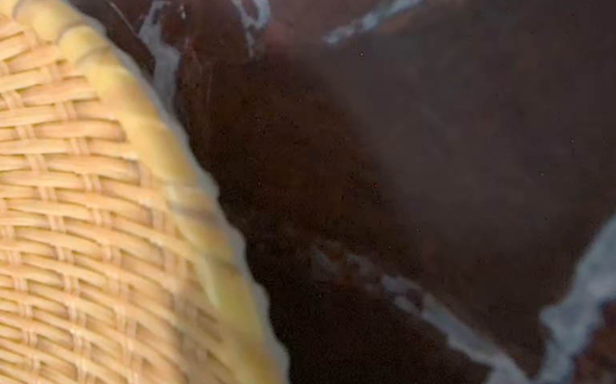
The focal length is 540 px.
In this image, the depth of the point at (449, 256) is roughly 83 mm.
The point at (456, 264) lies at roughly 83 mm from the camera.
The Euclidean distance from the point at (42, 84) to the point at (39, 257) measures 48 mm.
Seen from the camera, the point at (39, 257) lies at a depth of 135 mm.
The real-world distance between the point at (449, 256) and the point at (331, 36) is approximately 35 mm.
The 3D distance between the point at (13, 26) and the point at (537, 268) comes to 103 mm.
